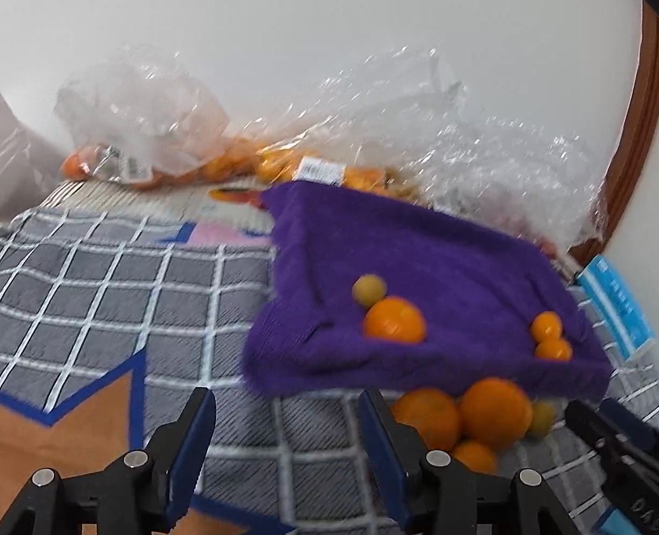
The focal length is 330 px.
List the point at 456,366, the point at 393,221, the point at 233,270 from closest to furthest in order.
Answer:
the point at 456,366, the point at 233,270, the point at 393,221

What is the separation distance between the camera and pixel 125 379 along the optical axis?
145 millimetres

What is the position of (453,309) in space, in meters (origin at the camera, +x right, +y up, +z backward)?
(0.109, -0.034, -0.272)

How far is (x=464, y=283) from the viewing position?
12.25 inches

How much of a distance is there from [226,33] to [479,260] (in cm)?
42.5

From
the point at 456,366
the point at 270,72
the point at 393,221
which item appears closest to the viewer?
the point at 456,366

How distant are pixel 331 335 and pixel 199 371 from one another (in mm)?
76

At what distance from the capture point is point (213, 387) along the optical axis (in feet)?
0.517

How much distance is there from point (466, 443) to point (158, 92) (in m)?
0.324

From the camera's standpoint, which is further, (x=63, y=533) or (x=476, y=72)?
(x=476, y=72)

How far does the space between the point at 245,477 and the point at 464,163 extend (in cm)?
40.1

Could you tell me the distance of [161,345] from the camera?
6.74 inches

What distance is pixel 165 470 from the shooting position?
2.34 inches

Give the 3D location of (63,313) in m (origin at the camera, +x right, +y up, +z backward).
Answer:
(-0.175, -0.025, -0.164)

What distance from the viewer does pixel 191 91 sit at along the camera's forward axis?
0.225m

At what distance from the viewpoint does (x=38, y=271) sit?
178mm

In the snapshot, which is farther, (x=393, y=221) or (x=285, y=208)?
(x=393, y=221)

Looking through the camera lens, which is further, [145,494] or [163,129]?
[163,129]

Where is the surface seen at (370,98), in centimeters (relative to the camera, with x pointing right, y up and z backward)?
(5.6, 20.8, -36.5)

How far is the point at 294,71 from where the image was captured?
38.5 cm

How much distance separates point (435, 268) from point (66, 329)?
1.043 feet

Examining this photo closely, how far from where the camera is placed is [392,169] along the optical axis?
407mm

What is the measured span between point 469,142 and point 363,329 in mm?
308
